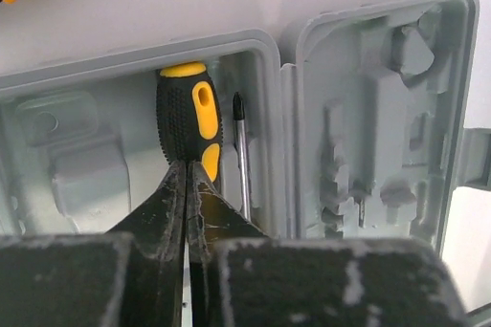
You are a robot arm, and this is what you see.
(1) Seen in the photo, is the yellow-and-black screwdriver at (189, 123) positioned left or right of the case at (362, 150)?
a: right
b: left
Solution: b
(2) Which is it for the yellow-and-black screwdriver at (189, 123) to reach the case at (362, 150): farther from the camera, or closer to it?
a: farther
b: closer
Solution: a
